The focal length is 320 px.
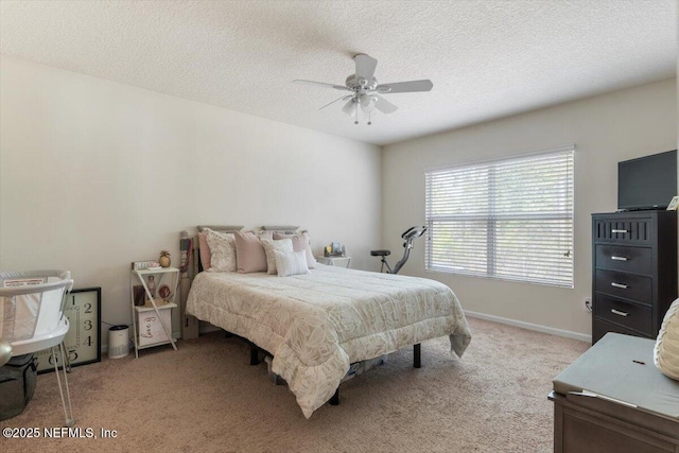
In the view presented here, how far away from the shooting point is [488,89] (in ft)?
10.8

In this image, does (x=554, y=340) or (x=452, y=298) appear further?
(x=554, y=340)

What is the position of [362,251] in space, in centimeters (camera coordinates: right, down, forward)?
(38, 42, 542)

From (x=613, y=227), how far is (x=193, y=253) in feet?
13.3

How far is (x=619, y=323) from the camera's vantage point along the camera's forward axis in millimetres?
2721

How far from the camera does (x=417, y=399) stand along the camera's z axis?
7.33 feet

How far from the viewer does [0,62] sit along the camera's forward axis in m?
2.65

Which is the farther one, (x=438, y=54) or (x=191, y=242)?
(x=191, y=242)

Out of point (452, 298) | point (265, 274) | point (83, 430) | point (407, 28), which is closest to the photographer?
point (83, 430)

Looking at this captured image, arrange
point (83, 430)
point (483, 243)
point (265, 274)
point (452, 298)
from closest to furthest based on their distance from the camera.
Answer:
1. point (83, 430)
2. point (452, 298)
3. point (265, 274)
4. point (483, 243)

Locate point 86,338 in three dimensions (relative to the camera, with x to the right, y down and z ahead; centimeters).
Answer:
(-221, 98, 284)

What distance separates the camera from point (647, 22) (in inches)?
87.4

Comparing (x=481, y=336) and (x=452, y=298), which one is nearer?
(x=452, y=298)

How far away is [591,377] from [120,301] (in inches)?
145

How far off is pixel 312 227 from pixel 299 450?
3236 mm

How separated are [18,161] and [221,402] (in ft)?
8.55

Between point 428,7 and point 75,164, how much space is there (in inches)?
126

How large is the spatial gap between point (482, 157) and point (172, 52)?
146 inches

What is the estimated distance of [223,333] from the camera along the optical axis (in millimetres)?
3676

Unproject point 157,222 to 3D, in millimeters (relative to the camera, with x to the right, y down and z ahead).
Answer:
(-1904, -44, 3400)

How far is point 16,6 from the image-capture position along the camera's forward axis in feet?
6.84

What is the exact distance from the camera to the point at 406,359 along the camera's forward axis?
2926 mm

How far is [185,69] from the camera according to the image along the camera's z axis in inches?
114
